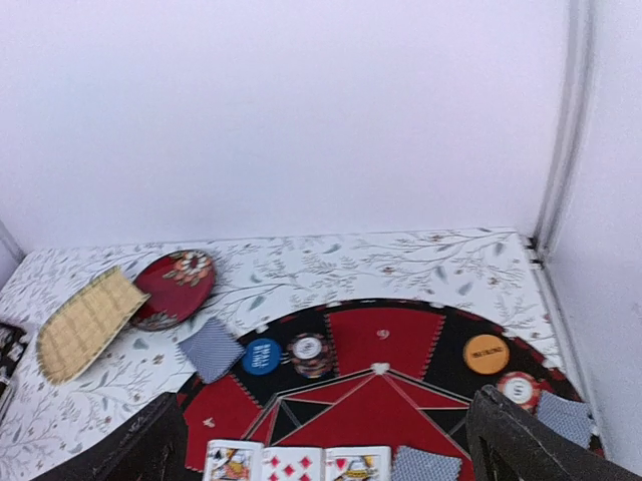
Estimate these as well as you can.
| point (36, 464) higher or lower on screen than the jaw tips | lower |
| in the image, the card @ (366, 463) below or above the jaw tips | below |
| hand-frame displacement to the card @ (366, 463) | right: 39 millimetres / down: 212 millimetres / forward: 90 millimetres |
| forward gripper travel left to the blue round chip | 216 millimetres |
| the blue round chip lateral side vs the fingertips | left |
